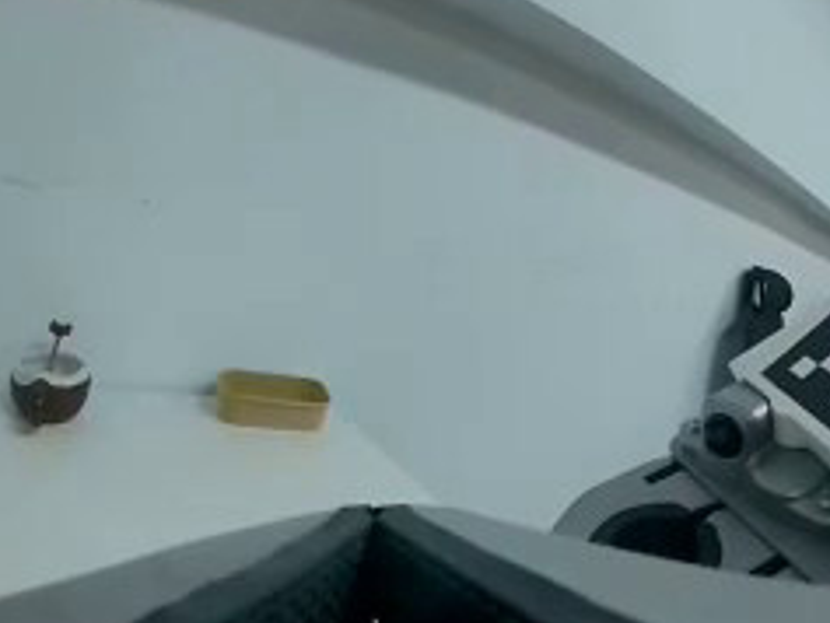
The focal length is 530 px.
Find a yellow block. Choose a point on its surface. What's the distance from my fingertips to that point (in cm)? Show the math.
Where the fingertips would meet: at (402, 489), depth: about 11.0 cm
Yellow block: at (267, 397), depth: about 81.6 cm
Forward = object depth - fingertip depth = 81.6 - 11.0 = 70.6 cm
Right of the fingertips: about -16.4 cm
Down from the fingertips: about 18.7 cm
Total distance = sqrt(forward^2 + right^2 + down^2) = sqrt(70.6^2 + (-16.4)^2 + 18.7^2) = 74.9 cm
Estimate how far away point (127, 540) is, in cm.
43.7
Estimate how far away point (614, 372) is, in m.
1.40
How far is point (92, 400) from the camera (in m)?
0.70
